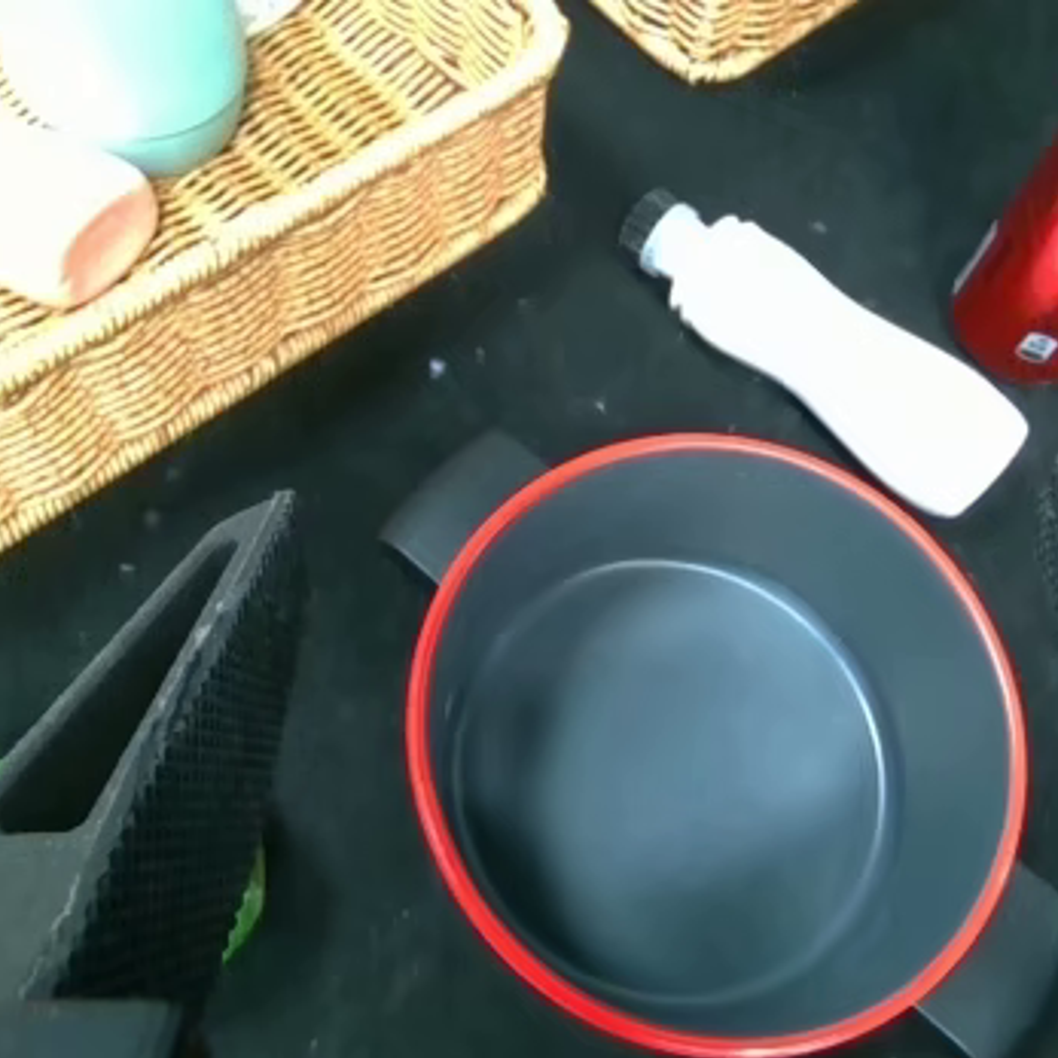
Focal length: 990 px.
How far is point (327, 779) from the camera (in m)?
0.28
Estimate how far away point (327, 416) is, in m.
0.32
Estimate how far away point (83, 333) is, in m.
0.25
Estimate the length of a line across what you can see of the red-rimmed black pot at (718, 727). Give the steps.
True size ≈ 14.3 cm
Edge pixels: (407, 748), (1022, 748)
Size in the image = 1022 − 407 = 615 px
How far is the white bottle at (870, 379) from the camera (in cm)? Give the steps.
True size ≈ 14.9 cm
Edge pixels: (646, 199), (996, 480)
Size in the image = √((996 − 646)² + (480 − 199)²) = 449 px
Distance = focal length × true size ÷ size in the image = 990 × 14.9 ÷ 449 = 32.9 cm
